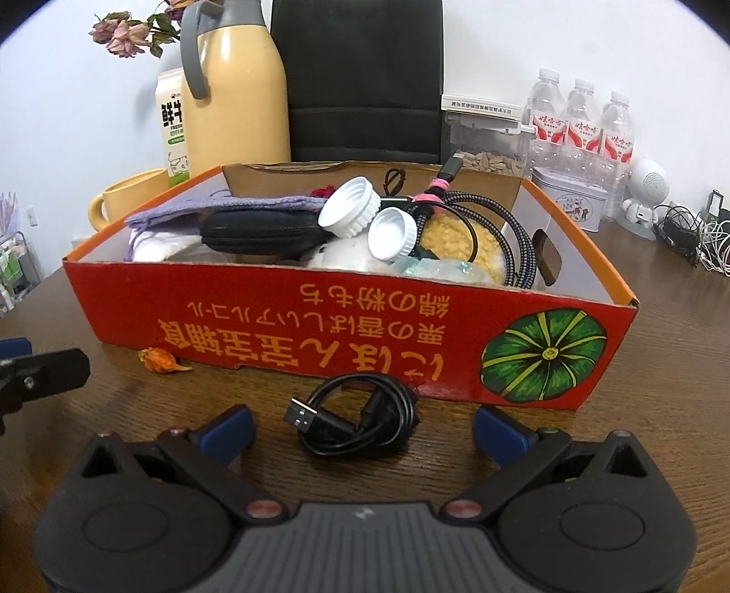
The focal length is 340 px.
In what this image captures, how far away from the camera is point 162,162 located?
2.057ft

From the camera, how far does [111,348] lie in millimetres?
193

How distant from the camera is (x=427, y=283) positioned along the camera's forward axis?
0.123m

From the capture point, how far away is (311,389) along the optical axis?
17.3 cm

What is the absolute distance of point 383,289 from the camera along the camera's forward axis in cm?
12.7

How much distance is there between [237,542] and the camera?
0.148 feet

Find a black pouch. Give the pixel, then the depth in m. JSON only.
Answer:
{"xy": [260, 233], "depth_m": 0.183}

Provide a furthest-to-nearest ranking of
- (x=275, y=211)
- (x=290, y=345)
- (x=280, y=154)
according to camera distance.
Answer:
(x=280, y=154), (x=275, y=211), (x=290, y=345)

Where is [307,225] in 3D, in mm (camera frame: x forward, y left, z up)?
(189, 33, 60)

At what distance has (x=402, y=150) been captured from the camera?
41.6 cm

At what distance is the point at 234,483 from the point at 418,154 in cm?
45.2

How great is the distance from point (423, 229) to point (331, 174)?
0.521ft

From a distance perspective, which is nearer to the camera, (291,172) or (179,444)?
(179,444)

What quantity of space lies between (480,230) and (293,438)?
6.68 inches

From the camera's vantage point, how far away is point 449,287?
0.122m

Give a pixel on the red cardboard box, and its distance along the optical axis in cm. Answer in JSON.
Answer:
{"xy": [320, 329], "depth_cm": 14.7}

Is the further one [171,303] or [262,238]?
[262,238]

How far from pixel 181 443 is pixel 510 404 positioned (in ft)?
0.485

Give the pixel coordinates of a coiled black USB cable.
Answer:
[356,418]

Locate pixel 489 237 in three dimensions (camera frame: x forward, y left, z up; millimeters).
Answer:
(208, -82, 60)
